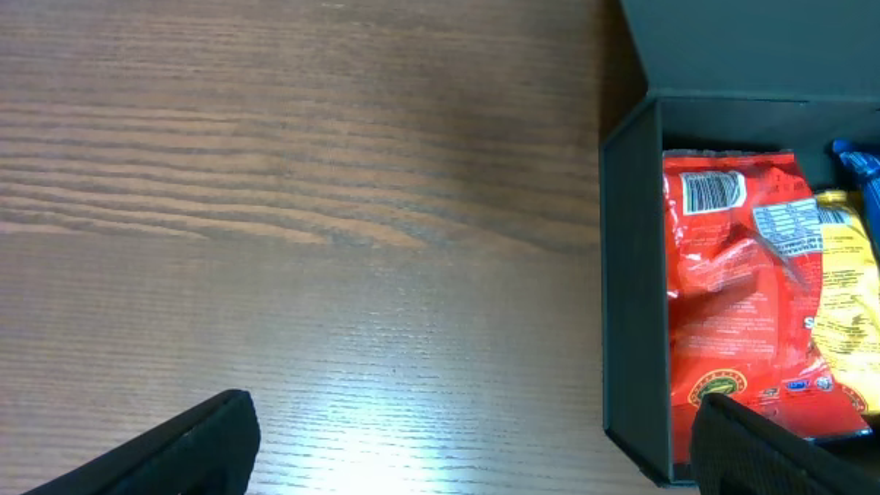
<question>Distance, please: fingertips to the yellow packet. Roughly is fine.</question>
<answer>About 26cm.</answer>
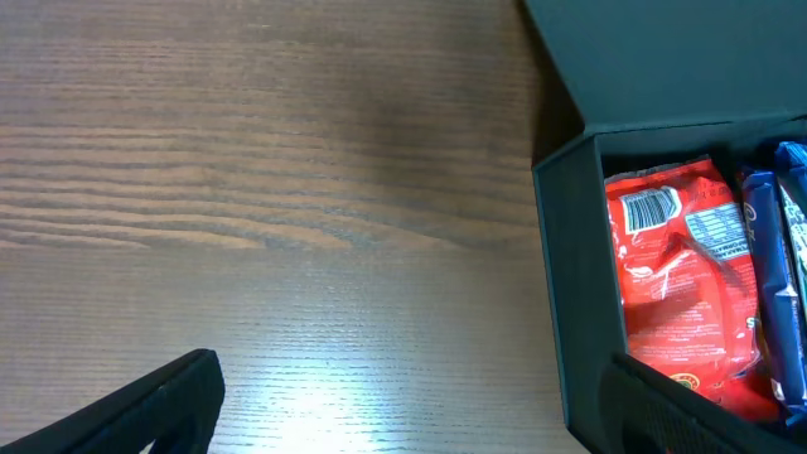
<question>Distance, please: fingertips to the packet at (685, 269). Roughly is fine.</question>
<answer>About 20cm.</answer>
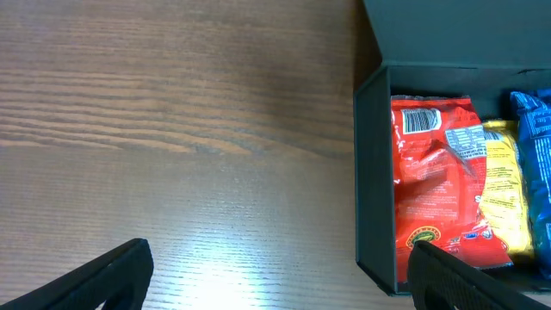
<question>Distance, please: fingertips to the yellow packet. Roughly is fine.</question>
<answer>About 26cm.</answer>
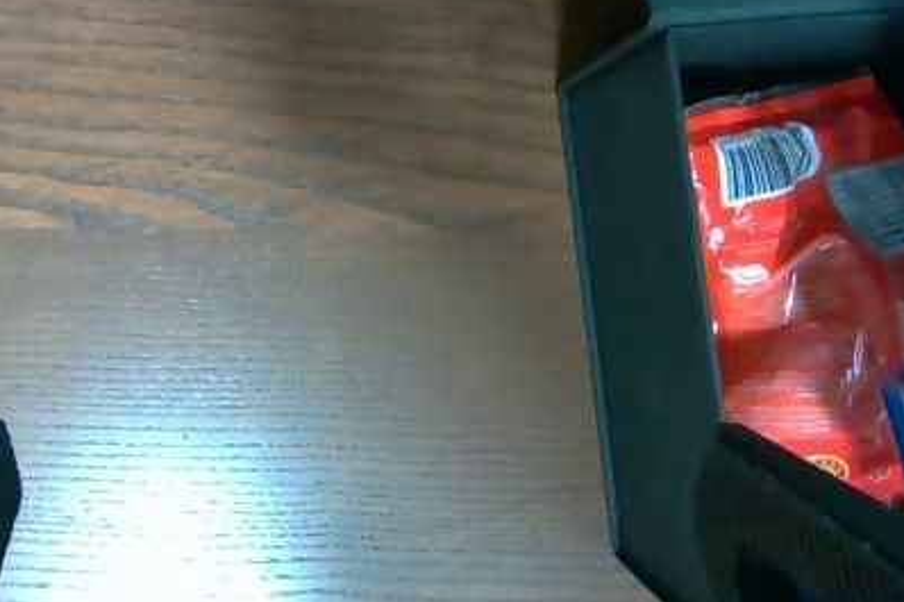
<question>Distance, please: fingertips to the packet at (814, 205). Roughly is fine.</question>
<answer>About 20cm.</answer>
